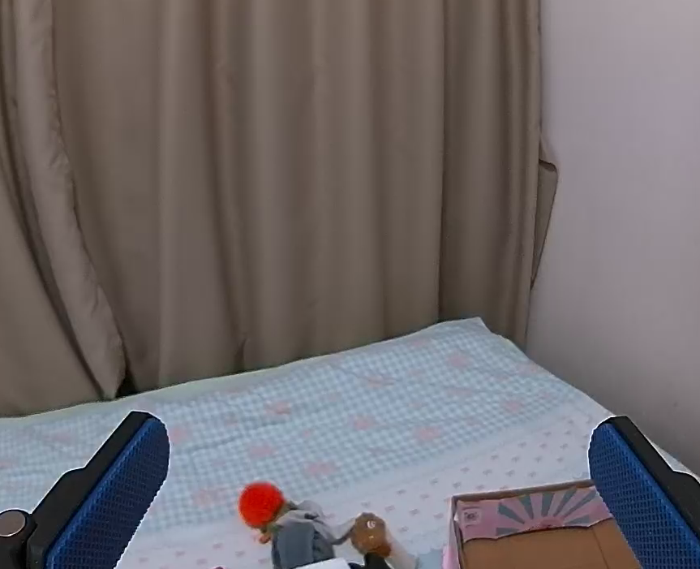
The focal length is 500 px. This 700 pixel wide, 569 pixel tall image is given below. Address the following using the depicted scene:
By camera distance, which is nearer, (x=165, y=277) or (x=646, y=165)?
(x=646, y=165)

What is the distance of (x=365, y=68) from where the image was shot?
0.946 m

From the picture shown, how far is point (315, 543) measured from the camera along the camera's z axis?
64.2 cm

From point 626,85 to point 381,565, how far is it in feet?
3.075

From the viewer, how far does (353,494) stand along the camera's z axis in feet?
2.542

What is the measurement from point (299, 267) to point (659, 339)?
784 millimetres

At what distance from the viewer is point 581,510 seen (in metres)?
0.626

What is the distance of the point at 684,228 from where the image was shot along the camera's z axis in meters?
0.763

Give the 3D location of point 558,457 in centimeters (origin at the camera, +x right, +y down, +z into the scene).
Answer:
(36.5, 30.7, 79.8)

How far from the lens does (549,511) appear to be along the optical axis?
62.8cm

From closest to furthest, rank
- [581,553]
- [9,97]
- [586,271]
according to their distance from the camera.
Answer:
[581,553]
[9,97]
[586,271]

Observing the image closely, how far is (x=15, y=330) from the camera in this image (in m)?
0.931

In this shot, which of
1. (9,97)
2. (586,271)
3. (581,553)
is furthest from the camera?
(586,271)

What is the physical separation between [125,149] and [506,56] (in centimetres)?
86.0

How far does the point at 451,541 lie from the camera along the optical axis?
1.911 ft

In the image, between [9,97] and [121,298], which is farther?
[121,298]

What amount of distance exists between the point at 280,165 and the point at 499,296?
26.46 inches

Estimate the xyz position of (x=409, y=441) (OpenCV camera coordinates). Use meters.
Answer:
(0.106, 0.285, 0.881)

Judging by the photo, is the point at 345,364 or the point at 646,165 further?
the point at 345,364

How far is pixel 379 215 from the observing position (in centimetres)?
111.5

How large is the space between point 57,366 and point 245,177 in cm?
59.0

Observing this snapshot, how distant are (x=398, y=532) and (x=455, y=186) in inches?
31.43

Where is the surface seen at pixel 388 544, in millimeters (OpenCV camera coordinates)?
(50, 369, 647)
